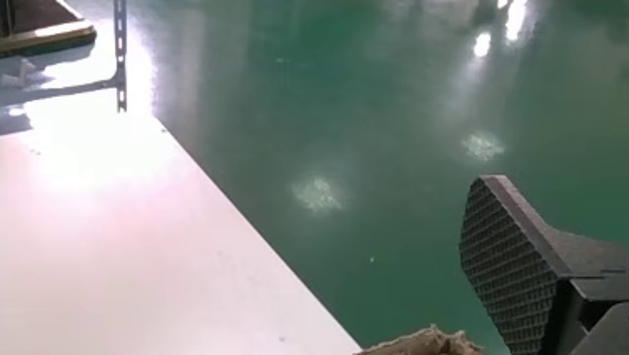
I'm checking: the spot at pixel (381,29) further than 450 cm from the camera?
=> No.
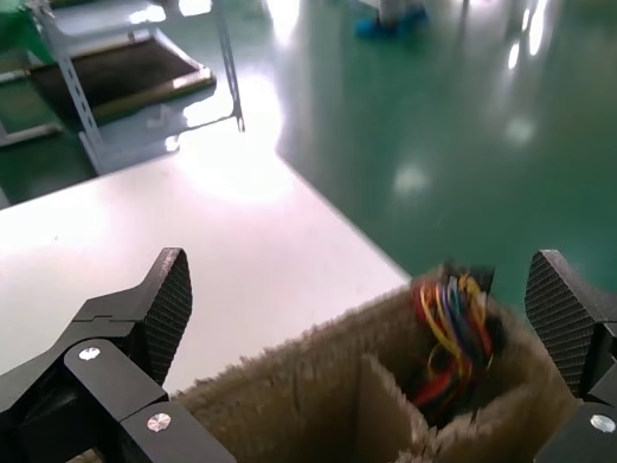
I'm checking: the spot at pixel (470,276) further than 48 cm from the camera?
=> No.
